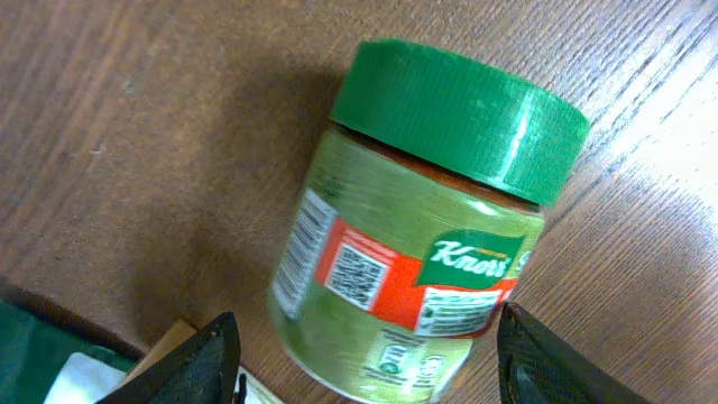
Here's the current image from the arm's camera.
Quick one: in the hand's frame, is the jar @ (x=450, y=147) up or down from the tool line, and how far (inches)?
Answer:
1.9 up
